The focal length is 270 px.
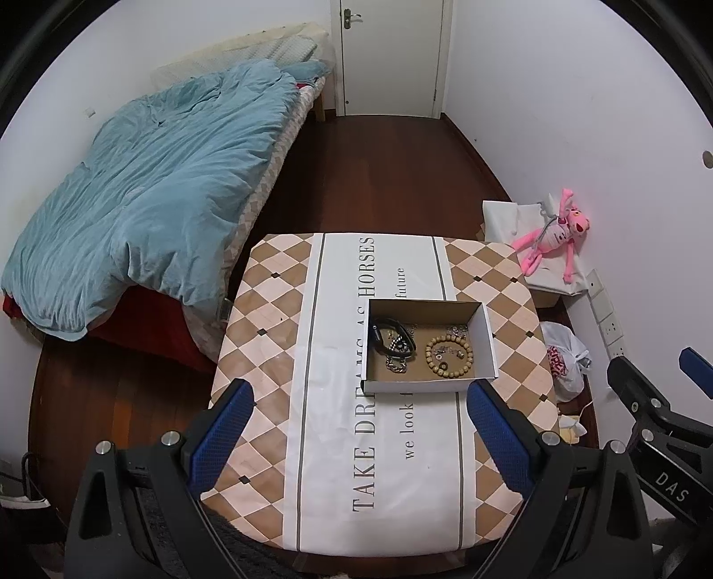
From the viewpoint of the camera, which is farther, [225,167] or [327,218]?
[327,218]

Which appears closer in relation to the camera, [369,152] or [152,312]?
[152,312]

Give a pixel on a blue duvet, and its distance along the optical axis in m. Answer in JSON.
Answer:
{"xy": [146, 199], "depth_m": 0.398}

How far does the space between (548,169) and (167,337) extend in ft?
4.81

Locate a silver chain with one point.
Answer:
[396, 365]

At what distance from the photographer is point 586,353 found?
65.6 centimetres

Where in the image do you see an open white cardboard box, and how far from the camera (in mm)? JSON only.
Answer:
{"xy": [487, 343], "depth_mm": 359}

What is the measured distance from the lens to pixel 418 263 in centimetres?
51.7

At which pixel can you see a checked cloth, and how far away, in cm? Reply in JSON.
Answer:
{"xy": [276, 306], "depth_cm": 46.7}

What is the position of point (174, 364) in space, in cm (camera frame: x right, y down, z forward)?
(-70.5, 23.7, 85.4)

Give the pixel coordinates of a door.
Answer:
[391,58]

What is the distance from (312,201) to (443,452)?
50.55 inches

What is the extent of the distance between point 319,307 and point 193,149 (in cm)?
66.9

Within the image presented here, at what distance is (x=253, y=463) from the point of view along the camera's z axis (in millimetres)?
325

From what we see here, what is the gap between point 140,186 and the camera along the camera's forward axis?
0.58 metres

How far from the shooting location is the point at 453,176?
1480mm

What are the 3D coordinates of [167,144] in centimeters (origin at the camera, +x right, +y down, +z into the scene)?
(-71.4, -59.3, 70.7)

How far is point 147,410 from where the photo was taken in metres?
0.75

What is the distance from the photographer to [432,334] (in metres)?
0.43

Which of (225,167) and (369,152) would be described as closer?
(225,167)

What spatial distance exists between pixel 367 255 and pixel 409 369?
0.24 meters

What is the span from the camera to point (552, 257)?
2.782ft

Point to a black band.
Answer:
[391, 334]
